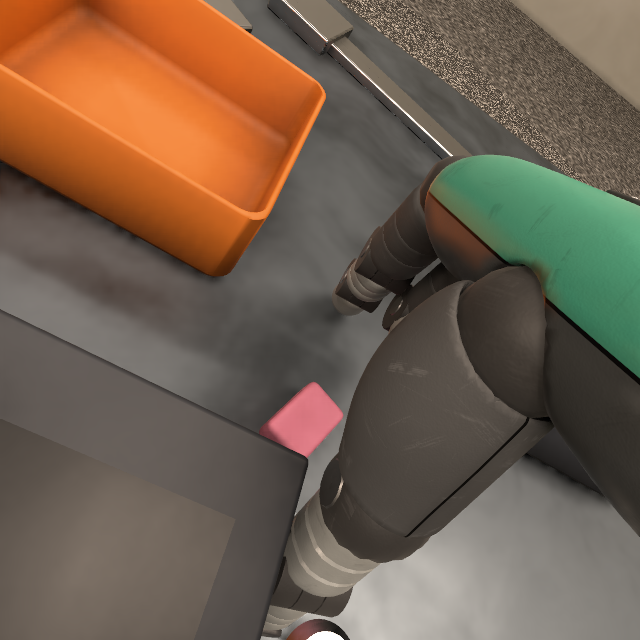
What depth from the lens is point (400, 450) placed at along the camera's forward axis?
104 mm

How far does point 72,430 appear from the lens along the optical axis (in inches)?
4.23

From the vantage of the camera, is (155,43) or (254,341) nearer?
(254,341)

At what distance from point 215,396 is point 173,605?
117mm

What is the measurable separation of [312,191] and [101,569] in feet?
0.818

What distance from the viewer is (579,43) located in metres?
3.956

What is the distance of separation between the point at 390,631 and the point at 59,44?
0.315 meters

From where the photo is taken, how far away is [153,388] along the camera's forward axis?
120 millimetres

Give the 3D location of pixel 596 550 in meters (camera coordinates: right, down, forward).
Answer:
(0.156, 0.130, 0.284)

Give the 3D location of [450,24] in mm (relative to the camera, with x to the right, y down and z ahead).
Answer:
(774, -1754, 2990)

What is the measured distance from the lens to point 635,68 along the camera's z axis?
3.992 meters

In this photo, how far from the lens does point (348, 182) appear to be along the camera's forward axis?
33.2 centimetres

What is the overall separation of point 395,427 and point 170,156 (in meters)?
0.208

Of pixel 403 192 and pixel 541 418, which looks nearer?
pixel 541 418

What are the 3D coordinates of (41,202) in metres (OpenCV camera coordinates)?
(-0.120, -0.051, 0.217)

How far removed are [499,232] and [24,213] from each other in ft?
0.637

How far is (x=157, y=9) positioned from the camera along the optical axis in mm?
266

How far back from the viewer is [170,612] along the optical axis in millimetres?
101

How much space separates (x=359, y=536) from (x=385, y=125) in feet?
1.114

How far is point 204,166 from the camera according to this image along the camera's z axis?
26.6cm

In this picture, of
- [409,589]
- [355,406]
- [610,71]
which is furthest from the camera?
[610,71]

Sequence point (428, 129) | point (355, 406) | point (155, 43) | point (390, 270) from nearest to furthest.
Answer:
point (355, 406)
point (390, 270)
point (155, 43)
point (428, 129)
